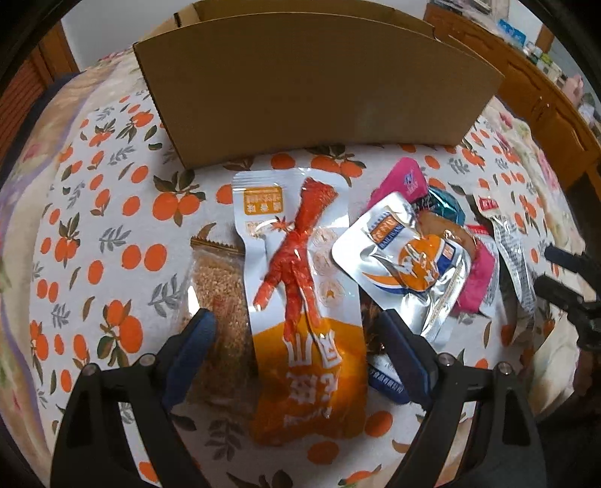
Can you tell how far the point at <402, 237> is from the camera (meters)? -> It's roughly 0.120 m from the lens.
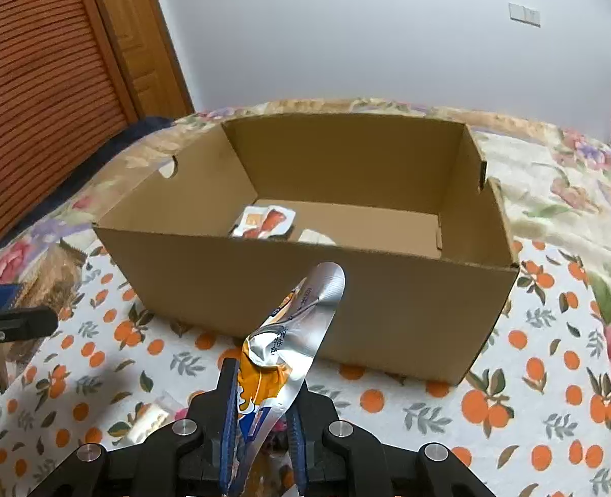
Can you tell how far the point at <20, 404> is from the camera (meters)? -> It's roughly 0.206 m from the lens.
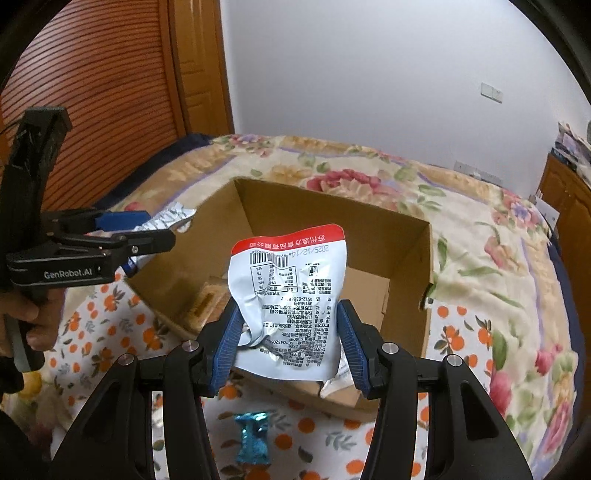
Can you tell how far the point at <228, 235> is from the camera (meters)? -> It's roughly 0.363 m from the lens.
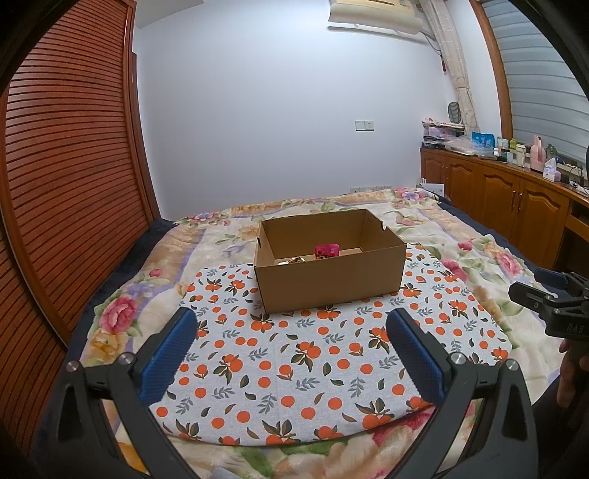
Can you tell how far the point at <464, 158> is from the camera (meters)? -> It's roughly 1.242 m from the lens.
